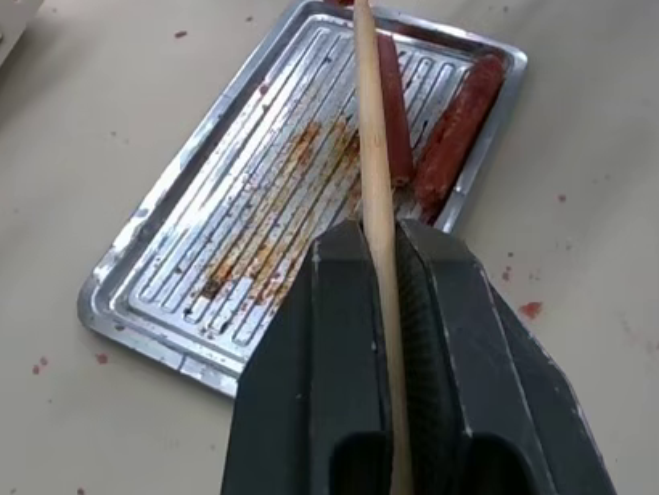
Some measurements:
From where the camera is, is the spot at column 626, row 209 the more distant one compared to the wooden skewer near column 373, row 119?
Yes

Find the distance between the spot at column 65, row 148 and the camera. Report lengths in cm. Digits only.
33.2

Estimate the distance between the camera and the spot at column 222, row 71. Report lengths in cm. Digits only.
34.3

